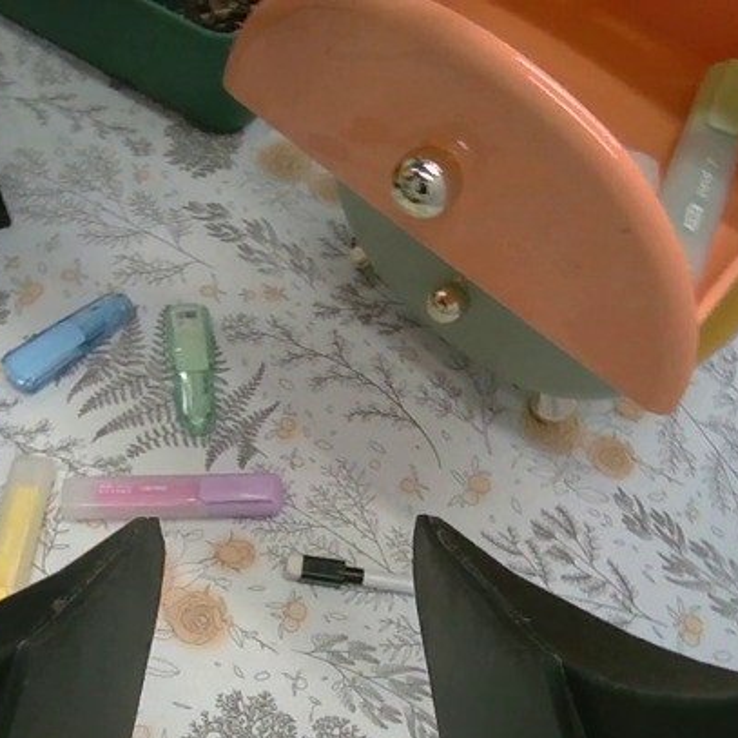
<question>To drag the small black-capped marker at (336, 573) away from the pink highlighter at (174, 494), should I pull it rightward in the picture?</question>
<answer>Yes</answer>
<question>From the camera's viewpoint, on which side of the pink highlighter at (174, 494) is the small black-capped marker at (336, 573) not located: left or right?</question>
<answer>Left</answer>
